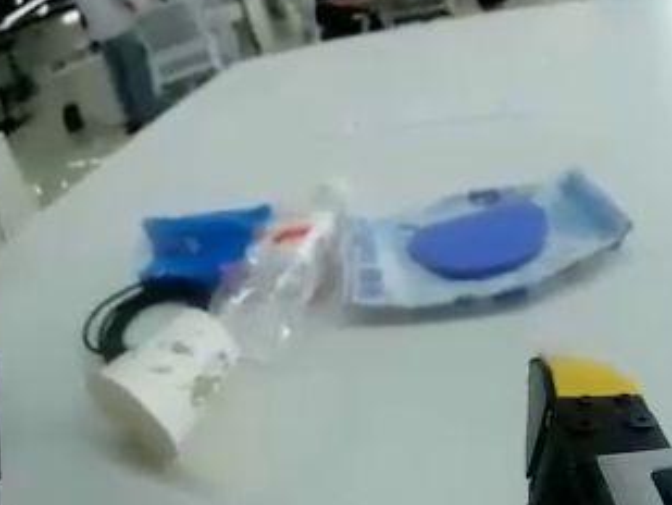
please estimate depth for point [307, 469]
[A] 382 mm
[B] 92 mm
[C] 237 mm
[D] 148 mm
C

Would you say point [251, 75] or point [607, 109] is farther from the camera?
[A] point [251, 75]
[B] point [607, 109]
A

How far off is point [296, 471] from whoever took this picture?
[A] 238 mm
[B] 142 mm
A

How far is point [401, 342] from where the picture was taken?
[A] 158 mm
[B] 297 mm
B

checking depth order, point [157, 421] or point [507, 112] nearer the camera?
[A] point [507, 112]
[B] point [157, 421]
B

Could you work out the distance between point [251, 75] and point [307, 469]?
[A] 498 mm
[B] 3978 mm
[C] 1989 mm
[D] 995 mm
D

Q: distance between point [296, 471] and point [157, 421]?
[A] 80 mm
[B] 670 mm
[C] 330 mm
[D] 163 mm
A

